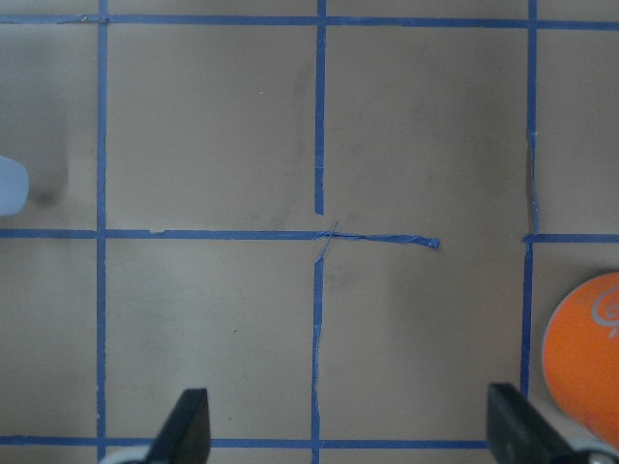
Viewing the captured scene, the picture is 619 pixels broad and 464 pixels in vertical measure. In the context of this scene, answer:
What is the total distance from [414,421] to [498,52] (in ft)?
1.400

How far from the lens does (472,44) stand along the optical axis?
0.498 meters

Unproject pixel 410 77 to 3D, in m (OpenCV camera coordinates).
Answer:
(0.111, -0.174, 0.498)

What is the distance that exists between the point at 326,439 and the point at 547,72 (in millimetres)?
483

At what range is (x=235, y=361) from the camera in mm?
509

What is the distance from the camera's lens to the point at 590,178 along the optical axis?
50.4 cm

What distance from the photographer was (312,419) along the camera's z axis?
20.13 inches

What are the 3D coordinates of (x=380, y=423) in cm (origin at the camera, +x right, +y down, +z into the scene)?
(8.0, 21.7, 51.2)

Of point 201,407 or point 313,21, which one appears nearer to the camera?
point 201,407

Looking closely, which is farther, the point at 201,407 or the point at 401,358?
the point at 401,358

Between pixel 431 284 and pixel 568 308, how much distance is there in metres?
0.144

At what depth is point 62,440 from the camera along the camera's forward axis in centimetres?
51.1

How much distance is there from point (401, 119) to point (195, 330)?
0.331m

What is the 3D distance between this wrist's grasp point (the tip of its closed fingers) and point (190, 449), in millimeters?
59

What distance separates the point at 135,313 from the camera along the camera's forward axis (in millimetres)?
506

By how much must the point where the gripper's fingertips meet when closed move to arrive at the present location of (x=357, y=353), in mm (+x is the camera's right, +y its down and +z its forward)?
(41, 78, 349)

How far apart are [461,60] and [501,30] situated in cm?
5.5

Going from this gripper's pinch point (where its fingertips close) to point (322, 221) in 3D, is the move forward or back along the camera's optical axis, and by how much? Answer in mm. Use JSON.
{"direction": "forward", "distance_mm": 343}

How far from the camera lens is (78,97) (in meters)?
0.497

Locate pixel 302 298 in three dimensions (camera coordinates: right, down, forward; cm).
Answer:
(-1.0, 7.3, 50.7)

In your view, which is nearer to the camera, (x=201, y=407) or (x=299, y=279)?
(x=201, y=407)

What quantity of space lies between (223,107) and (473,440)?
1.548 ft

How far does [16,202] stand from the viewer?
0.442 metres

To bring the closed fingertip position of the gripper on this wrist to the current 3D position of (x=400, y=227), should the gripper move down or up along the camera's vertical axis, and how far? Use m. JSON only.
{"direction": "up", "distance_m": 0.065}

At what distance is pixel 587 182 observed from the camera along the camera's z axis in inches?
19.83
